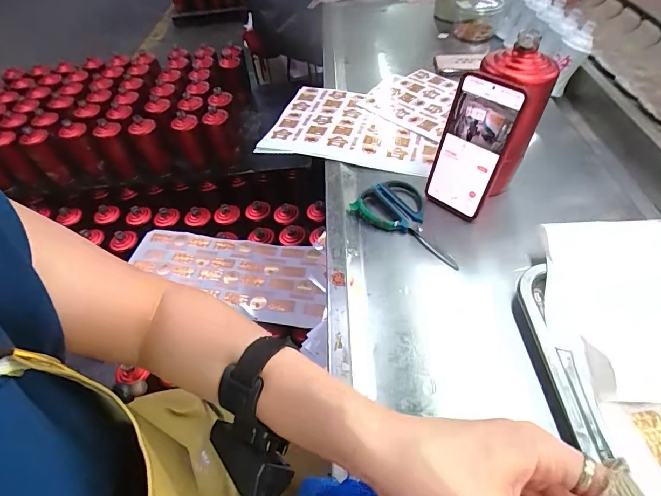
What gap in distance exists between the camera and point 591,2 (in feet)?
3.343

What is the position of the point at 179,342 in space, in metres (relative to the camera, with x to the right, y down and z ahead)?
(-0.111, 0.069, 0.285)

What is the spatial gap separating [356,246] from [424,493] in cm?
32.8

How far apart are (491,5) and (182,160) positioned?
93.4 cm

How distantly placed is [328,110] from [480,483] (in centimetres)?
63.3

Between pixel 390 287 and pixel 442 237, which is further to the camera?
pixel 442 237

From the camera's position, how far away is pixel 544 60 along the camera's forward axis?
1.460 feet

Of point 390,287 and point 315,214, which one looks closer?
point 390,287

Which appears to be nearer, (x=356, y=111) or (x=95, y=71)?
(x=356, y=111)

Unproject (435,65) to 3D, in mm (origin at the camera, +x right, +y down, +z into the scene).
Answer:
(221, -384, 820)

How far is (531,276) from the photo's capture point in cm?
42.2

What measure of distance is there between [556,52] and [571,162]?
0.220m

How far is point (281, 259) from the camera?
995mm

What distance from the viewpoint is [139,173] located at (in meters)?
1.215

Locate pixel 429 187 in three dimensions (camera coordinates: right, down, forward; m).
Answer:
(0.137, -0.083, 0.534)

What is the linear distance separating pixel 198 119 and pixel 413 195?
32.46 inches

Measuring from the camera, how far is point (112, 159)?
1.194 meters

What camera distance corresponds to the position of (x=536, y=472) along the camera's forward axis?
196 millimetres

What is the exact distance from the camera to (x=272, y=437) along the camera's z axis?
0.266 meters

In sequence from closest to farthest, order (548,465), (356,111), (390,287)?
1. (548,465)
2. (390,287)
3. (356,111)

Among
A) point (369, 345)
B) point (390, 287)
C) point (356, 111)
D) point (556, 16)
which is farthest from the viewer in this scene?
point (556, 16)

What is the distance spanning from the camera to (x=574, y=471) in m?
0.194

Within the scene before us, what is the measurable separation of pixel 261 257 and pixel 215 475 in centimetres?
65.4
